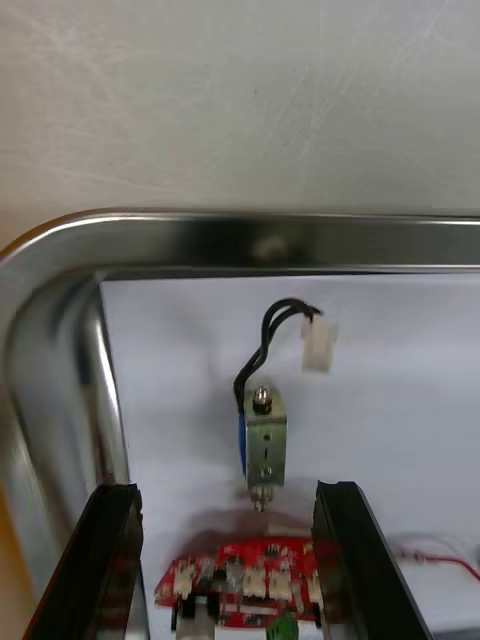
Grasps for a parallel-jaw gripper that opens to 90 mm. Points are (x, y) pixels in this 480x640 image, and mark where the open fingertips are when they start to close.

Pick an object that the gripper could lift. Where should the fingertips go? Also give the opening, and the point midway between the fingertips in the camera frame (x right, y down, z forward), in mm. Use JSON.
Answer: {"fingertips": [[207, 430], [309, 422]], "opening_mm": 36, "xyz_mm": [10, 40, 135]}

